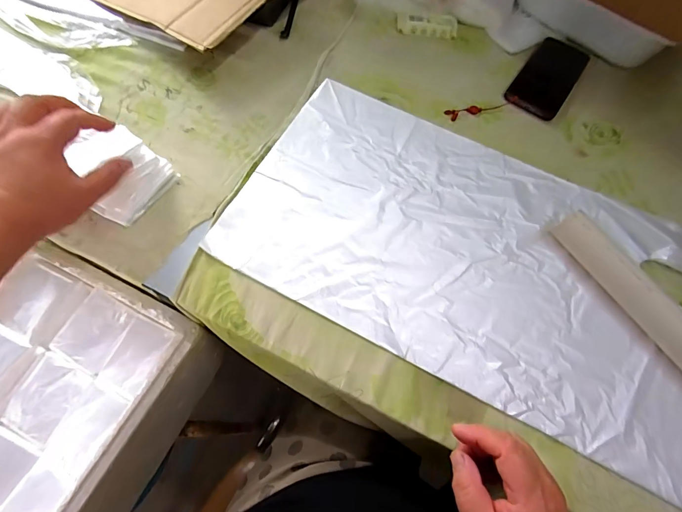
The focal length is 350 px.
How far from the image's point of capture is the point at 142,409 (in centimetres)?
39.2

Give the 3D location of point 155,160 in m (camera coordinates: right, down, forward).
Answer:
(-0.221, -0.114, 0.422)

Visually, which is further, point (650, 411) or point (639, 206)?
point (639, 206)

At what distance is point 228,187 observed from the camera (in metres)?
0.44

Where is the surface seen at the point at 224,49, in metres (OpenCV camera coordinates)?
(-0.173, -0.306, 0.526)

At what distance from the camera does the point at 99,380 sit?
1.394ft

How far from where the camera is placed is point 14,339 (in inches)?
16.85

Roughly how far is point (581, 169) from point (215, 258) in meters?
0.48

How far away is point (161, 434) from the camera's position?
448mm

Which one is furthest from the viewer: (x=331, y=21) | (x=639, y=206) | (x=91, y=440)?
(x=331, y=21)

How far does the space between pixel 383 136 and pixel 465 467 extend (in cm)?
38.7

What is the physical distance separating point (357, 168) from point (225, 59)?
269mm

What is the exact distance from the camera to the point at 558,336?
0.38 m

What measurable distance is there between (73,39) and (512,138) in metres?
0.66

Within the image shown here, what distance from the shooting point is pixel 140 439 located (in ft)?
1.30

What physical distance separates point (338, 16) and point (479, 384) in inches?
22.54

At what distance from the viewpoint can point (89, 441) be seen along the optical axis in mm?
398

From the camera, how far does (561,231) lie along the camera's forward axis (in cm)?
41.7

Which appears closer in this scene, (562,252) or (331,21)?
(562,252)

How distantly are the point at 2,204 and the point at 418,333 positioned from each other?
381 mm

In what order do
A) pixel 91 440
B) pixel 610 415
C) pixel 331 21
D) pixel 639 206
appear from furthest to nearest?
1. pixel 331 21
2. pixel 639 206
3. pixel 91 440
4. pixel 610 415

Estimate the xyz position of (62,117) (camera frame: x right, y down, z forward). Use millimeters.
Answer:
(-251, -125, 319)

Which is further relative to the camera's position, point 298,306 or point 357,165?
point 357,165
